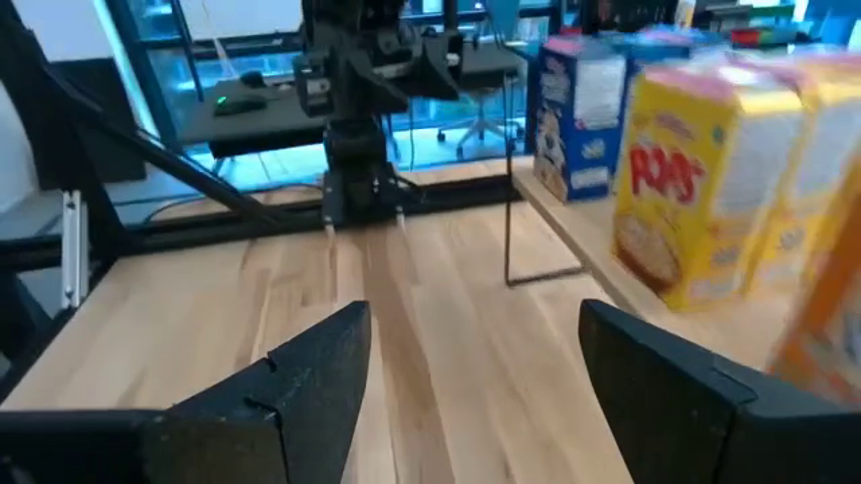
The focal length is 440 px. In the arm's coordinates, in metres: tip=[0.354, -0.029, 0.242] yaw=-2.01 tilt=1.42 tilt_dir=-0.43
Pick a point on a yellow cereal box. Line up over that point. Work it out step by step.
Yellow cereal box: pixel (713, 128)
Where the gripper would land: below the picture
Gap right in the picture ≈ 0.121 m
Gap up in the picture ≈ 0.121 m
Picture right, in the arm's axes = (cos(yaw), sin(yaw)) = (cos(-2.01), sin(-2.01)) = (-0.425, -0.905)
Picture up, in the arm's axes = (-sin(yaw), cos(yaw)) = (0.905, -0.425)
Move = gap right × picture right + gap up × picture up = 0.121 × (-0.425, -0.905) + 0.121 × (0.905, -0.425) = (0.058, -0.161) m
Goal = tip + move = (0.354, -0.029) + (0.058, -0.161) = (0.412, -0.190) m
Distance to move = √(0.058² + (-0.161)²) = 0.171 m
Lined up to begin with (within 0.02 m)? 0.171 ≥ 0.02, so no
